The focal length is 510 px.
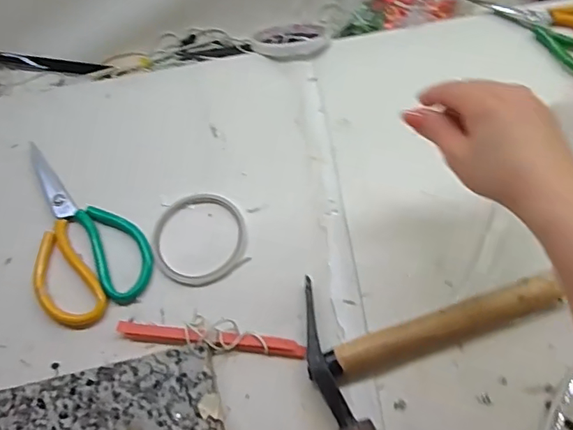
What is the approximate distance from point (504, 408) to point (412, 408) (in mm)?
75

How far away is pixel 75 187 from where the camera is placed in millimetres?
507

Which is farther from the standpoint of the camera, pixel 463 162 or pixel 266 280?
pixel 266 280

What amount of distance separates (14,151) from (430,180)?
1.387 feet

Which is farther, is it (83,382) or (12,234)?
(12,234)

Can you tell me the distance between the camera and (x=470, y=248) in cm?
47.7

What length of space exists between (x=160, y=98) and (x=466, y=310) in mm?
370

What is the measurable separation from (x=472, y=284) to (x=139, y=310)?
0.989 feet

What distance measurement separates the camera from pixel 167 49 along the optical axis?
61.5 cm

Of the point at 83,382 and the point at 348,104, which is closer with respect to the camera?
the point at 83,382

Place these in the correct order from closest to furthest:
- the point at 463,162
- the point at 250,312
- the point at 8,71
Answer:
the point at 463,162, the point at 250,312, the point at 8,71

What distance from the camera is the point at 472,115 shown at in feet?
1.137

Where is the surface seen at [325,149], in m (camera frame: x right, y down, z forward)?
(0.040, -0.067, 0.522)

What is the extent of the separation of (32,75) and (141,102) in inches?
6.52

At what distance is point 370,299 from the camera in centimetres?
46.2

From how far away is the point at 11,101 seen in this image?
546 millimetres

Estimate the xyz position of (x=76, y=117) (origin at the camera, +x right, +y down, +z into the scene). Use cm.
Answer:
(-22.1, -10.3, 54.0)

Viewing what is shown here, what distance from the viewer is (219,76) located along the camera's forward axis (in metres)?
0.554

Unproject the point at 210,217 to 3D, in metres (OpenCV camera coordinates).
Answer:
(-0.073, 0.002, 0.492)

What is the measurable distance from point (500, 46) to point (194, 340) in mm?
441

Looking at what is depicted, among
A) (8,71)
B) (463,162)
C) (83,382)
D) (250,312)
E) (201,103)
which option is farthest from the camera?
(8,71)

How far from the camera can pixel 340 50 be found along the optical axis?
0.569 metres

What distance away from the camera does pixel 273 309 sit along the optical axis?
1.508 feet
